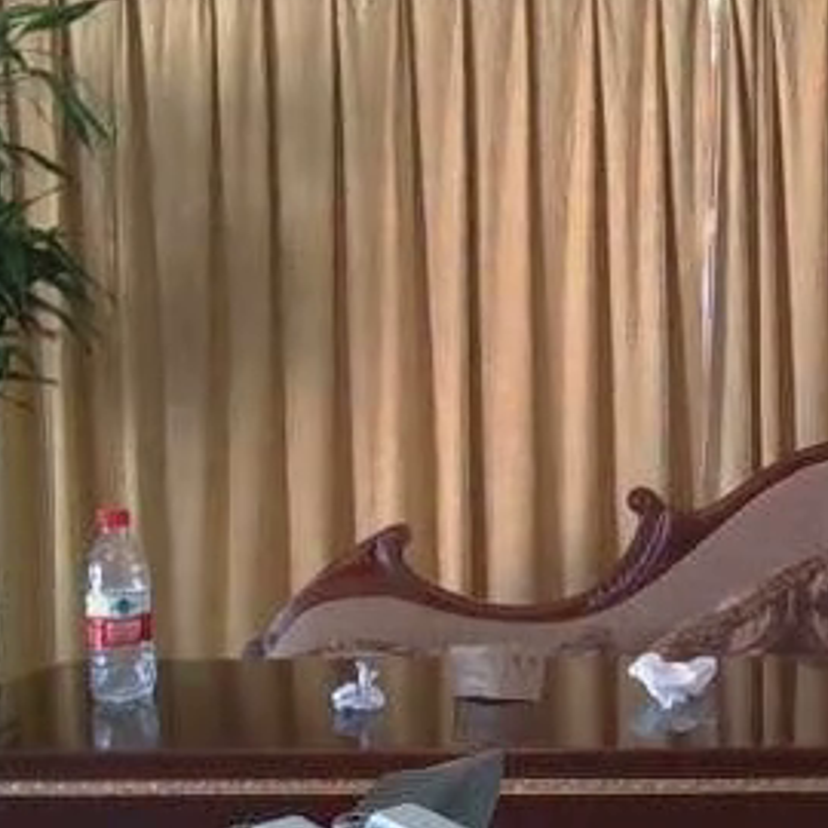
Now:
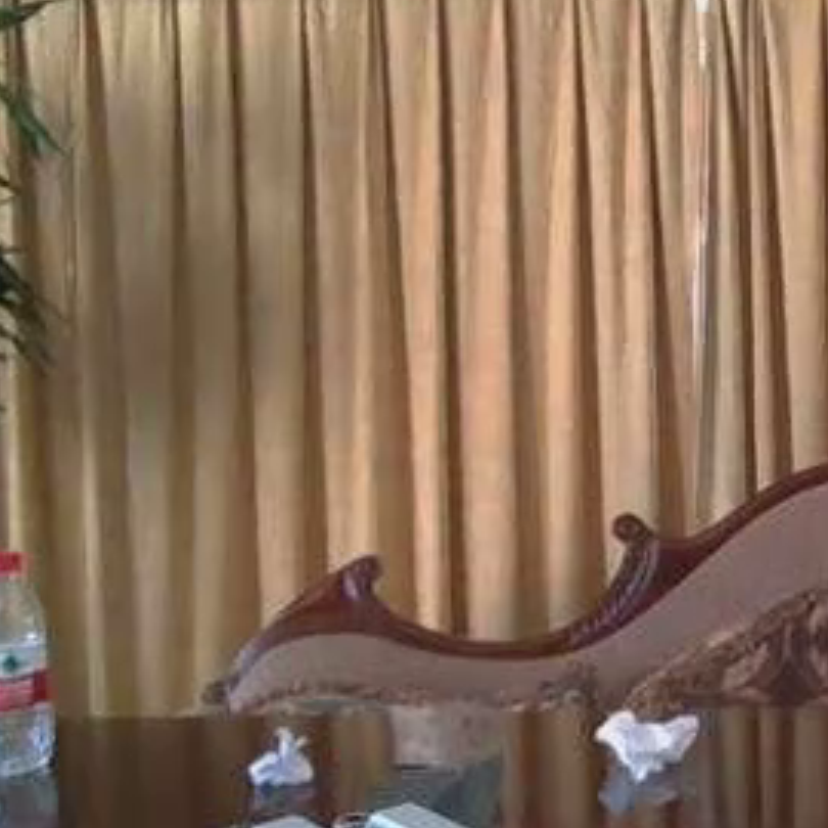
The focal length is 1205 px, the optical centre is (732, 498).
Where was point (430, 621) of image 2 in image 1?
[454, 586]
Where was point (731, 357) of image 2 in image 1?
[739, 340]
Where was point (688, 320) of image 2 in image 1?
[698, 305]
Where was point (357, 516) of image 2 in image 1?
[384, 488]
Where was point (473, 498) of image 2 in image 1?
[494, 472]
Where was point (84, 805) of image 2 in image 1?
[179, 730]
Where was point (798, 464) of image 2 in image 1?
[801, 442]
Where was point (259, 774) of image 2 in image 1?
[340, 700]
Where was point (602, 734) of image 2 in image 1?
[632, 671]
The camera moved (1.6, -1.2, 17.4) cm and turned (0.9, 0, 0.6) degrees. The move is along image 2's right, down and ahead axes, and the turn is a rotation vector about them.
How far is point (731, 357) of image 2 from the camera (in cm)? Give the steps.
Match in image 1: (739, 340)
Lens distortion: small
With the camera's turn undone = (739, 340) rotated by (-0.9, 0, -0.6) degrees = (737, 359)
Parallax in x = 737 - 731 = 6 px, too small to triangulate
Depth by eye ≈ 305.6 cm
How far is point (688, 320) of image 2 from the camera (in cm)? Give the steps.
Match in image 1: (698, 305)
Lens distortion: small
With the camera's turn undone = (698, 305) rotated by (-0.9, 0, -0.6) degrees = (696, 325)
Parallax in x = 696 - 688 = 8 px, too small to triangulate
Depth by eye ≈ 306.5 cm
